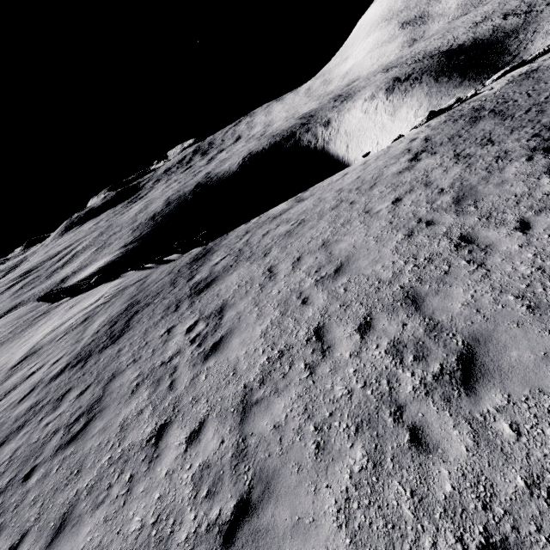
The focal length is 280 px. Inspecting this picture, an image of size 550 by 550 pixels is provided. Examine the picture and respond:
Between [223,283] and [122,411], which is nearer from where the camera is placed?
[122,411]

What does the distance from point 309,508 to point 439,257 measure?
5590 millimetres

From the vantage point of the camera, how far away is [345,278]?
7441 mm

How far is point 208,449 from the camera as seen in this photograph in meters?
5.16

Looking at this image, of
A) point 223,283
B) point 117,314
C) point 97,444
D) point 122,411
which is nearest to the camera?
point 97,444

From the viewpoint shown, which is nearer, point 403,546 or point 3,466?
point 403,546

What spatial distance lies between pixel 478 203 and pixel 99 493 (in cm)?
1110

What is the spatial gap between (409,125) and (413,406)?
75.5m

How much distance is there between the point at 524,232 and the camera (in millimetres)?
5828

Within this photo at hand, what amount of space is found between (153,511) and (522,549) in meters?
5.08

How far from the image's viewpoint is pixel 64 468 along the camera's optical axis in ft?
21.4

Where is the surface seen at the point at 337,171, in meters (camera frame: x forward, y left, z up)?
(77.94, -17.66, 29.35)

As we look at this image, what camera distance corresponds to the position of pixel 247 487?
14.1 feet

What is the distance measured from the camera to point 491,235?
6219mm

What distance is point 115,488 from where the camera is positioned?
5.41 m

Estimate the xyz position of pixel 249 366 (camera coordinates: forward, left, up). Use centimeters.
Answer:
(641, 59, -213)

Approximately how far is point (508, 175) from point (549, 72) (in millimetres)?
10609

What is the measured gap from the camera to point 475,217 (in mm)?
6941

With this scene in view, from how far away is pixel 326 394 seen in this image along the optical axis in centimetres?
495

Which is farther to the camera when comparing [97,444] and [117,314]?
[117,314]

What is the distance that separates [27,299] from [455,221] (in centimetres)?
10232

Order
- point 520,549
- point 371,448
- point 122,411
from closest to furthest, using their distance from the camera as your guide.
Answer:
point 520,549, point 371,448, point 122,411

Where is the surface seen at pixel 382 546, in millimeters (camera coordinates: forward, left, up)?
(3117, -1223, -3073)
